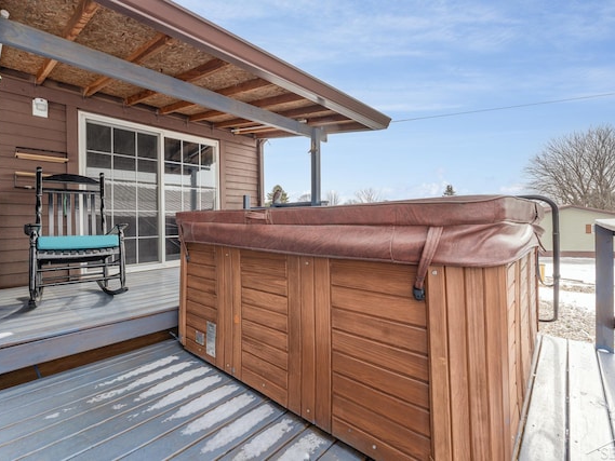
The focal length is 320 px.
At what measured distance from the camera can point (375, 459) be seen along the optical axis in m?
1.26

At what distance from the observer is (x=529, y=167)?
57.4 feet

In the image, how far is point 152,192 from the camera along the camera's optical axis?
14.1 ft

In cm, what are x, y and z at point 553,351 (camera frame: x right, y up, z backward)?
(166, -82, -220)

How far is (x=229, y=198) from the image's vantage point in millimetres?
5371

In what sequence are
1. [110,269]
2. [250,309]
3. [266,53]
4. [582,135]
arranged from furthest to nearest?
[582,135]
[110,269]
[266,53]
[250,309]

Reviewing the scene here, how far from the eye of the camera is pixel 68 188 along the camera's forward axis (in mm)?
3565

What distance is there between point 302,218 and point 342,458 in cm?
99

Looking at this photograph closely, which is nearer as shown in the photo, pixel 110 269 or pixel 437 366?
pixel 437 366

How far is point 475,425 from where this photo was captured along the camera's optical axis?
996mm

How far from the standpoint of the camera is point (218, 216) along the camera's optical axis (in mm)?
1973

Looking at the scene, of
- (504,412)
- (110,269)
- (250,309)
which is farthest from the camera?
(110,269)

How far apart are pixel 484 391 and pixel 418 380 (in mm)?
208

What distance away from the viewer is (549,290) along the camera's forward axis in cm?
635

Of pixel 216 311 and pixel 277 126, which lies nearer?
pixel 216 311

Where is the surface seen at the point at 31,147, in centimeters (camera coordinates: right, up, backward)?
(-279, 84, -324)

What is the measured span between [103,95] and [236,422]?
153 inches

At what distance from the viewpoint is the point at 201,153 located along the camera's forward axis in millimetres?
4938

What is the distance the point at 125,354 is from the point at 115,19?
2336 mm

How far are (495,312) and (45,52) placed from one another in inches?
116

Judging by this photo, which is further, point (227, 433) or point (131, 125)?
point (131, 125)

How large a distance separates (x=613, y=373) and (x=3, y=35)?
4.15 meters

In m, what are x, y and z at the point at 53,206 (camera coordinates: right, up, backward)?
(-2.57, 0.24, -3.24)
